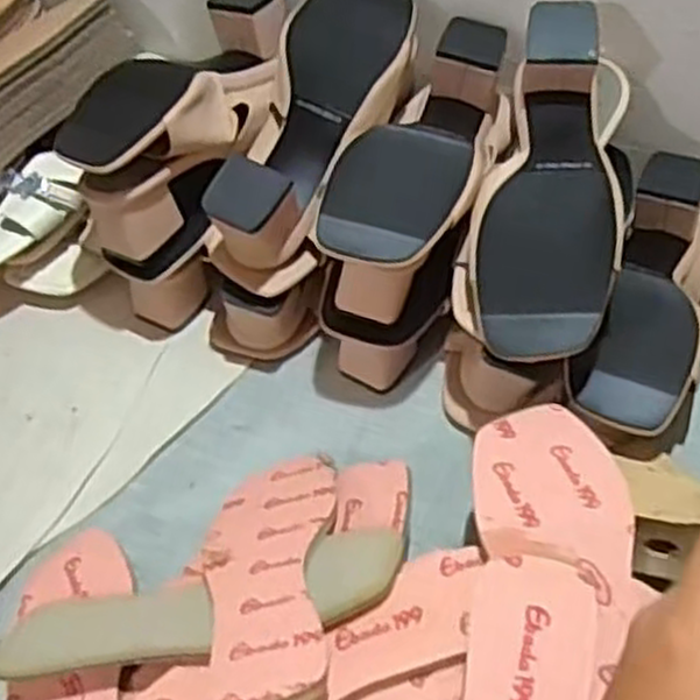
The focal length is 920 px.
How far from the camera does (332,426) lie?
26.94 inches

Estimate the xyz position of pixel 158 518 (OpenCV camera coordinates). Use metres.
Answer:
(-0.130, 0.115, 0.646)

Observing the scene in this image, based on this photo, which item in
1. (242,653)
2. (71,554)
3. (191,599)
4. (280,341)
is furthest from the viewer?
(280,341)

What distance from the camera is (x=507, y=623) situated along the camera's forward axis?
45.0 centimetres

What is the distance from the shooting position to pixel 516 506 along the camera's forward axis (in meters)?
0.515

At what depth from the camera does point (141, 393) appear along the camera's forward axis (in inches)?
27.63

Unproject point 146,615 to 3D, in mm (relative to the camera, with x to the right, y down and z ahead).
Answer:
(-120, 156, 563)

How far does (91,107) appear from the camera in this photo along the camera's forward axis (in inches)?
25.99

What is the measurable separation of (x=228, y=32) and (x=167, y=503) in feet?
1.224

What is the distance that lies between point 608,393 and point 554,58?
8.76 inches

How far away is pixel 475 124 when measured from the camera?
2.256ft

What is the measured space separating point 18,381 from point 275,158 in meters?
0.264

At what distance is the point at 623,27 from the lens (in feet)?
2.087

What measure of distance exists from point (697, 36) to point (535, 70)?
0.116m

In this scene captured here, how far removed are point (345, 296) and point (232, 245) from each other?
88 mm

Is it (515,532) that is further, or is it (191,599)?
(191,599)

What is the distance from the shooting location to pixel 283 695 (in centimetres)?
43.1

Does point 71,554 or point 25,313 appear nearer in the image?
point 71,554

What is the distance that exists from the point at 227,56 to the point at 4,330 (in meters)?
0.282

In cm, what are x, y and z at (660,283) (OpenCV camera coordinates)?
(22.0, -4.7, 64.3)

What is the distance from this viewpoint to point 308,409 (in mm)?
694

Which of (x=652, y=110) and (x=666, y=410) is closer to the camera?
(x=666, y=410)

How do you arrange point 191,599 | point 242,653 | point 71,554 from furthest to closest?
point 71,554
point 191,599
point 242,653
